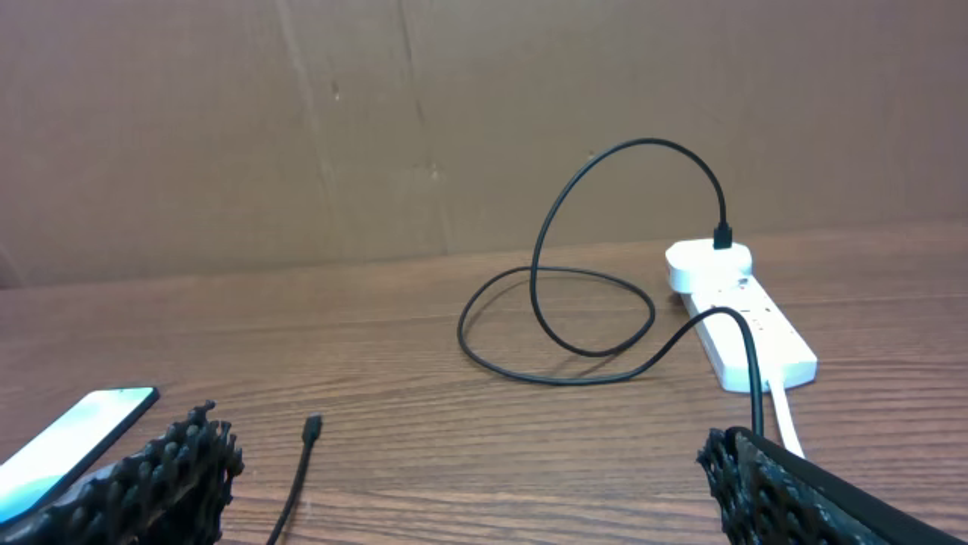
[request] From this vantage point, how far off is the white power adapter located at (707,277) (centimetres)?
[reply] 42.8 centimetres
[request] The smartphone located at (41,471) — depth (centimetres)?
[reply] 37.5 centimetres
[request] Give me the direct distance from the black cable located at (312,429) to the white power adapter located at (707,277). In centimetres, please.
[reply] 35.1 centimetres
